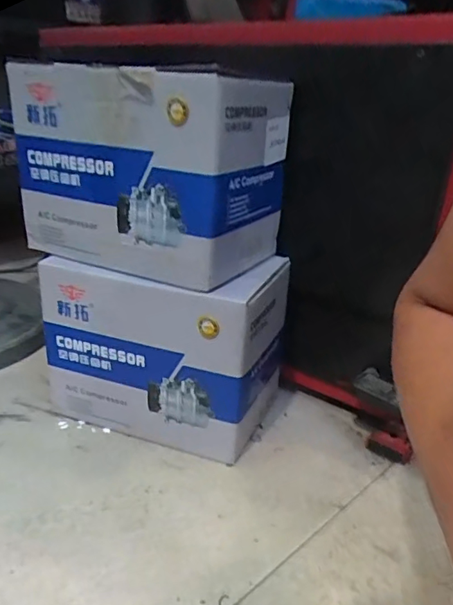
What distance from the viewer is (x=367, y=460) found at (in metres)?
0.659

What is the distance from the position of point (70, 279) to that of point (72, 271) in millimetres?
11

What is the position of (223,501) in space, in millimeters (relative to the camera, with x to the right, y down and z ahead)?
(-3, 224, 569)

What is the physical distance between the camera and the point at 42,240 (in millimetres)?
657

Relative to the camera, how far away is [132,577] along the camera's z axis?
47.1 cm

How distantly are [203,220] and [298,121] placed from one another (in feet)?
0.694

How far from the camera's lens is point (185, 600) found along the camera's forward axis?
1.489ft

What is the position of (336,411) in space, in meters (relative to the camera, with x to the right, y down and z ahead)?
(0.164, 0.163, 0.763)

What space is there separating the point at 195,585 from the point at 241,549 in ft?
0.205

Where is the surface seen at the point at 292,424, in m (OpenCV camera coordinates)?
(0.094, 0.175, 0.730)

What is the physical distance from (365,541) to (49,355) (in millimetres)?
449

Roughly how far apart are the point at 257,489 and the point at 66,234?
38.1 centimetres

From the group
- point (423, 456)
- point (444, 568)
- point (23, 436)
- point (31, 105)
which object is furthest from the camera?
point (23, 436)

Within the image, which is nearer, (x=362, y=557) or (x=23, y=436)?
(x=362, y=557)

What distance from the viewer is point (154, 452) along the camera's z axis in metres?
0.651

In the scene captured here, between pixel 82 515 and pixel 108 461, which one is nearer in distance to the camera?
pixel 82 515

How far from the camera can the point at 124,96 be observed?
1.760ft

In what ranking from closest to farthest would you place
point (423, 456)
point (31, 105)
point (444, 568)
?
point (423, 456) → point (444, 568) → point (31, 105)

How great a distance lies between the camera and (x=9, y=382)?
781 millimetres

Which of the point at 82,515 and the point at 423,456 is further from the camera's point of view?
the point at 82,515

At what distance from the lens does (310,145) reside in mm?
674

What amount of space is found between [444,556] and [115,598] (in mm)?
328

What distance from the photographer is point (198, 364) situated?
0.603 meters
